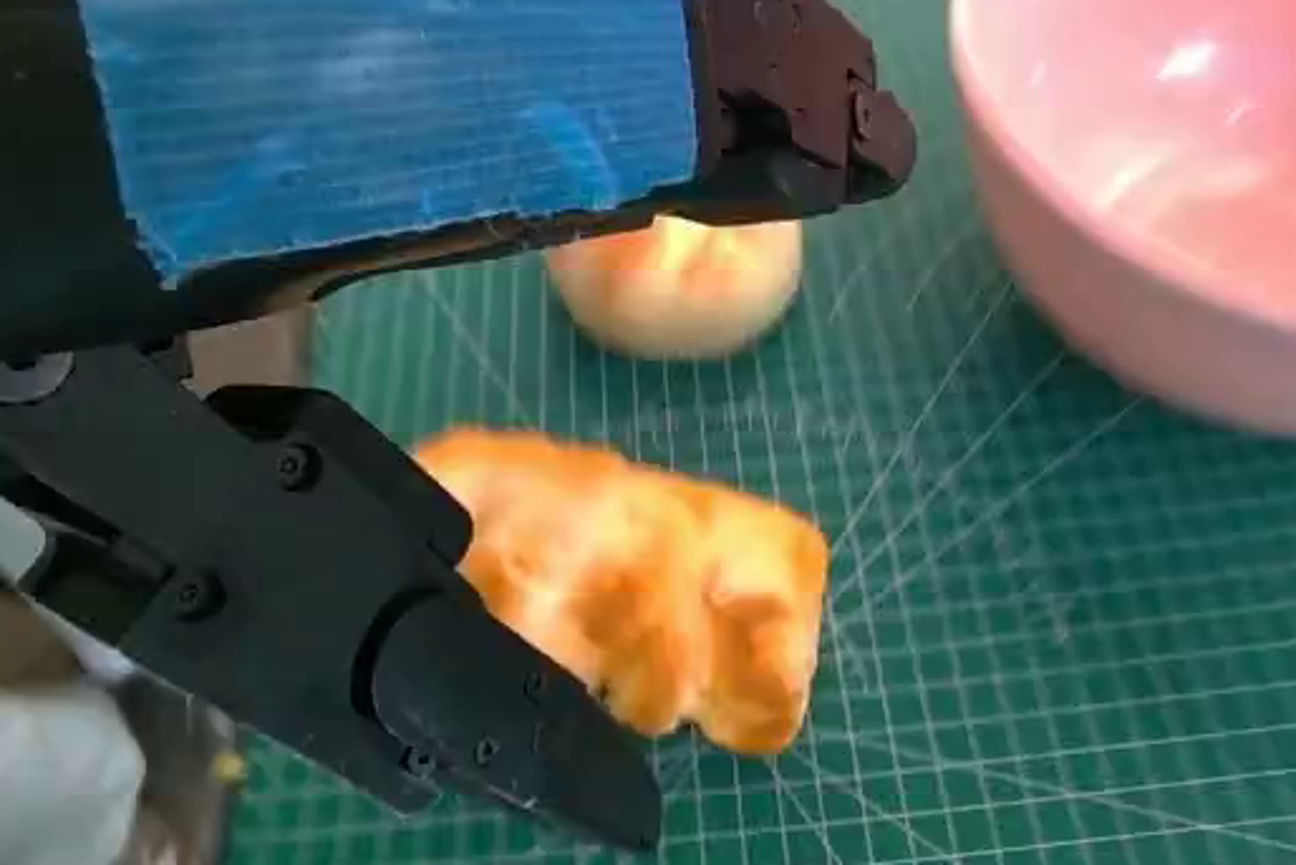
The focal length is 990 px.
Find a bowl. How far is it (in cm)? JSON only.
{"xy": [1231, 29], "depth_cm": 31.3}
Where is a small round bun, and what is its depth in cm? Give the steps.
Pixel: (676, 288)
Edge pixels: (558, 288), (795, 288)
Apparent span = 795 − 558 = 237 px
Actual span ≈ 7.2 cm
Depth = focal length × actual span / apparent span = 990 × 7.2 / 237 = 30.1 cm
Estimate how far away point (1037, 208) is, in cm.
22.2
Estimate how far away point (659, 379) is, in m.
0.311
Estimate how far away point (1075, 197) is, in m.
0.212
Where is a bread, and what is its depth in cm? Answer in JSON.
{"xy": [669, 588], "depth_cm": 21.3}
